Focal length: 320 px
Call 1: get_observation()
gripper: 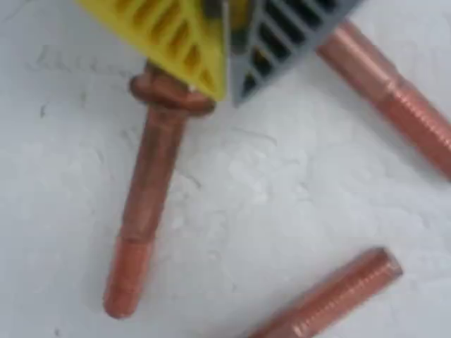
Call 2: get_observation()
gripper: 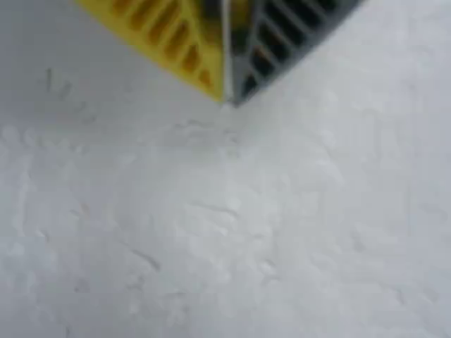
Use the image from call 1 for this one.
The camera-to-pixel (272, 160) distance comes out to twelve centimetres.
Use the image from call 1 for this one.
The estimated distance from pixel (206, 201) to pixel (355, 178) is six centimetres.
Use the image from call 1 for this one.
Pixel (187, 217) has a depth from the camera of thirteen centimetres.
